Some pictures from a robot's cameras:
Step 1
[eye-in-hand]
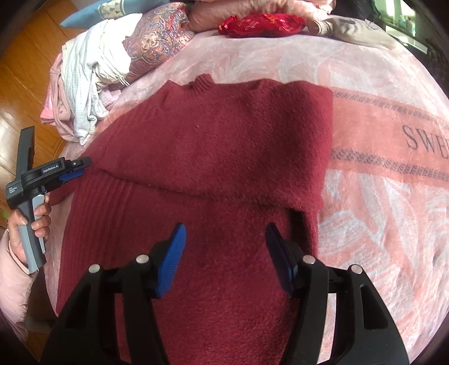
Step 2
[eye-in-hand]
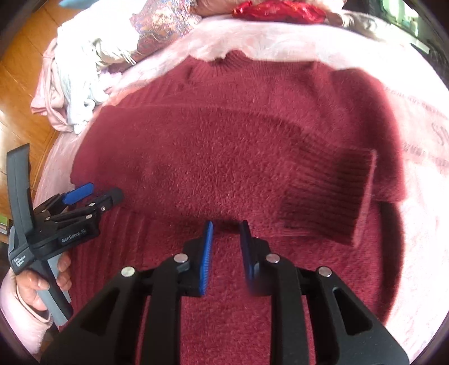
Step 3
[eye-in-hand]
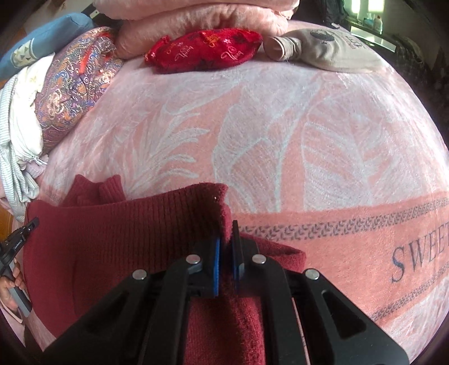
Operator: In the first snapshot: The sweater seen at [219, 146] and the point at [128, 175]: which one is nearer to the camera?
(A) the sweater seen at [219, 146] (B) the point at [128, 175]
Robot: A
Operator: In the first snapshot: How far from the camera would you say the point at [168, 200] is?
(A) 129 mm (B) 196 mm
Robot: B
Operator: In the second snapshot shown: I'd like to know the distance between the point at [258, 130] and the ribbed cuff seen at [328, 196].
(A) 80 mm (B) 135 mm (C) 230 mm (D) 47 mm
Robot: A
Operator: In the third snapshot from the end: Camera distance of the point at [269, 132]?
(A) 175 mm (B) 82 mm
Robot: A
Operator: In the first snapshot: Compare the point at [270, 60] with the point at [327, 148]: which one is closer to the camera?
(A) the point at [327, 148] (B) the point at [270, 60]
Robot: A
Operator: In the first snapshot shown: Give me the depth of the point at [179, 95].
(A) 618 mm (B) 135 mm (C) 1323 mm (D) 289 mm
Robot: D
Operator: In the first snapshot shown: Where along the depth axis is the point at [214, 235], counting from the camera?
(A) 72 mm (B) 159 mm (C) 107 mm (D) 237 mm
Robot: B
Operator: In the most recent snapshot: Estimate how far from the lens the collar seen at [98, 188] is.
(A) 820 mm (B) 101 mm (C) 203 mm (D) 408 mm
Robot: C
